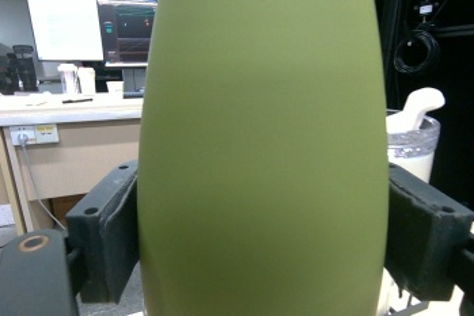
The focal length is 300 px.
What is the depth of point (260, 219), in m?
0.061
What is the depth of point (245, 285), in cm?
6.4
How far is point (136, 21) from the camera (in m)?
1.598
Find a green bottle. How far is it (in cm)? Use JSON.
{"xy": [264, 187], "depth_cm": 6.0}
